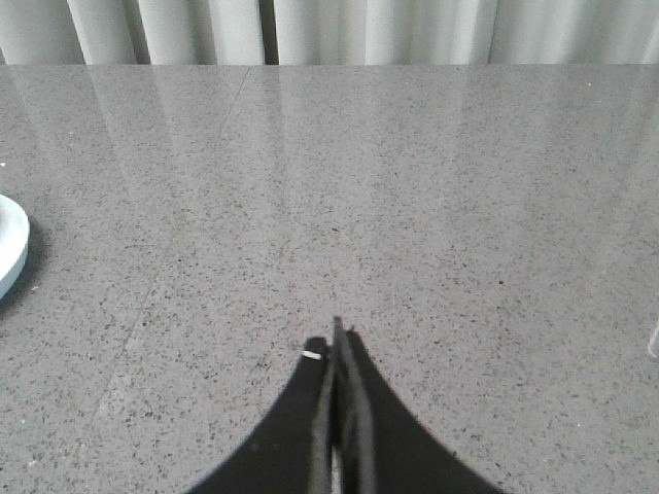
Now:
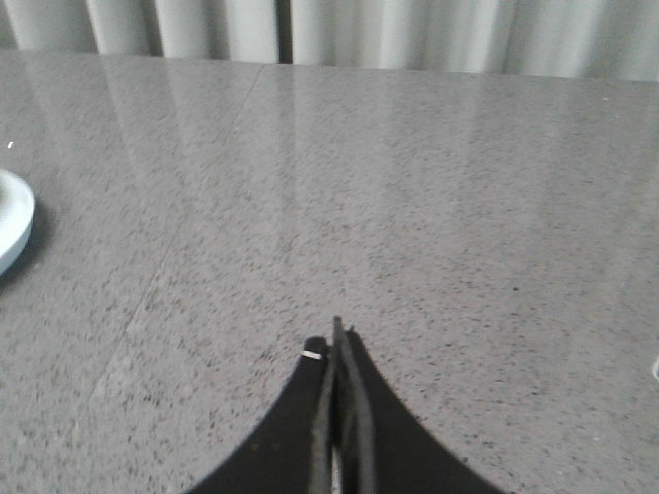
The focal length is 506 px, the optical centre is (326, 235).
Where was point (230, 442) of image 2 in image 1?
[229, 449]
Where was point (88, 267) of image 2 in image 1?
[85, 284]
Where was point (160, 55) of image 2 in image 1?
[146, 62]
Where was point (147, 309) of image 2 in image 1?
[145, 324]
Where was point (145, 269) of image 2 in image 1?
[141, 283]
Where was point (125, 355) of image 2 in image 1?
[125, 372]
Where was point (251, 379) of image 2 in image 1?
[248, 388]
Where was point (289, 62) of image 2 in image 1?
[275, 63]
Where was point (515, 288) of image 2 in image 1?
[500, 282]
